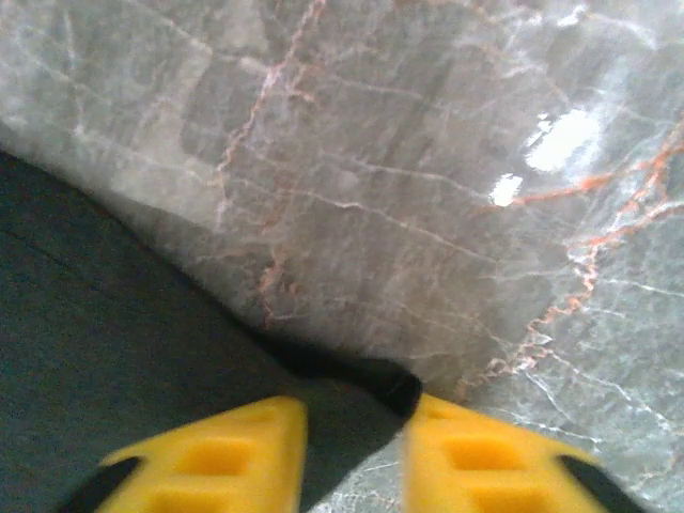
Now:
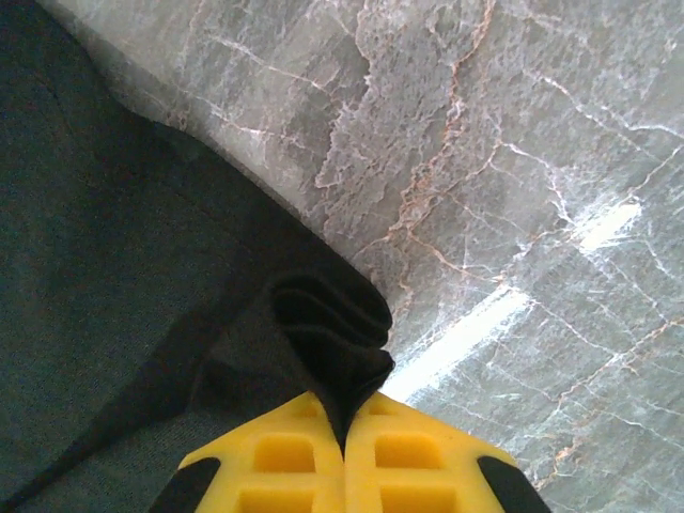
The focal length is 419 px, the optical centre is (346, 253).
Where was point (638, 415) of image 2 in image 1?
[350, 187]
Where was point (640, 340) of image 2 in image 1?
[297, 31]
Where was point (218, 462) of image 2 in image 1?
on the gripper
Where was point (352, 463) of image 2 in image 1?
on the gripper
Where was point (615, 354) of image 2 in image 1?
[267, 69]
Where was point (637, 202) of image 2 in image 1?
out of view
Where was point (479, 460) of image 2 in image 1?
on the gripper
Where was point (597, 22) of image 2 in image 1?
out of view
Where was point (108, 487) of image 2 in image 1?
out of view
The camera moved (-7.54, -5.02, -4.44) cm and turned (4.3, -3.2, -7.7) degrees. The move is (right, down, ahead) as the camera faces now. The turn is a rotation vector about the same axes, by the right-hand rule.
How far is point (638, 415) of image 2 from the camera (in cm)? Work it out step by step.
Match in image 1: (350, 187)
Lens distortion: small
Corrected for the turn = (350, 187) rotated by (-4.3, 3.2, 7.7) degrees = (380, 221)
Disparity in x = 380 - 638 = -258 px
Pixels from centre = 380 - 346 = 34 px
Depth = (focal length * move right - pixels from centre * move ahead) / disparity = (419 * (-7.54) - 34 * (-4.44)) / (-258) = (-3159.26 - (-150.96)) / (-258) = -3008.3 / (-258) = 11.7 cm
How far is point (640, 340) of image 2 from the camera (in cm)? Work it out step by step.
Match in image 1: (297, 31)
Lens distortion: small
Corrected for the turn = (297, 31) rotated by (-4.3, 3.2, 7.7) degrees = (349, 68)
Disparity in x = 349 - 640 = -291 px
Pixels from centre = 349 - 346 = 3 px
Depth = (focal length * move right - pixels from centre * move ahead) / disparity = (419 * (-7.54) - 3 * (-4.44)) / (-291) = (-3159.26 - (-13.32)) / (-291) = -3145.94 / (-291) = 10.8 cm
